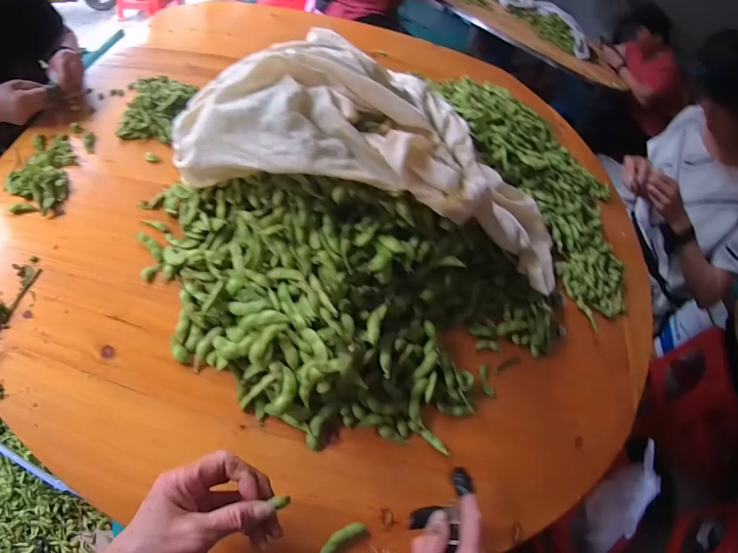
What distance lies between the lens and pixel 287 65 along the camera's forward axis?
40.9cm

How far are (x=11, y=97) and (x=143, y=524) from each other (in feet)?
2.20

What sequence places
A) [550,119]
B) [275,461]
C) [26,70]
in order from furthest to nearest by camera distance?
1. [550,119]
2. [26,70]
3. [275,461]

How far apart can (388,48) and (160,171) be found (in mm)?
909

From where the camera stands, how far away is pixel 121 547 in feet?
0.72

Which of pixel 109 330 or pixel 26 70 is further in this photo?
pixel 26 70

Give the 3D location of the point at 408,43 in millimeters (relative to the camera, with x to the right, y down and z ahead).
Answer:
(161, -672, 1156)

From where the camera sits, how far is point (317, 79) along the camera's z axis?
16.59 inches

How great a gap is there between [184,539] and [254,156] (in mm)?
339

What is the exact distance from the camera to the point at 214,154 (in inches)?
16.24

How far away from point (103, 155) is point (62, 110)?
174mm

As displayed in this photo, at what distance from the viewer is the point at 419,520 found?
1.135ft

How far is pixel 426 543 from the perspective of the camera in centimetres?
31.8

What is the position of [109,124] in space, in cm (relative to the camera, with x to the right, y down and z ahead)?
(-39.6, -25.5, 57.6)

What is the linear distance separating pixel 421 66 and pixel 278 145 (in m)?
0.94

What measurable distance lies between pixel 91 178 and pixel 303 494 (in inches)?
19.66

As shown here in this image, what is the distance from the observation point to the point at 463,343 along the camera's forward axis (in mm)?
516

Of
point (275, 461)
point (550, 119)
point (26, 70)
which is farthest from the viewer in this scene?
point (550, 119)

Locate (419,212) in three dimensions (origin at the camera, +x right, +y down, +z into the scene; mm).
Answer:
(53, -65, 444)

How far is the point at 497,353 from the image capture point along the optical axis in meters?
0.52

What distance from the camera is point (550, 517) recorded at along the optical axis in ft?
1.40

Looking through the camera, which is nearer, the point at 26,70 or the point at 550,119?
the point at 26,70
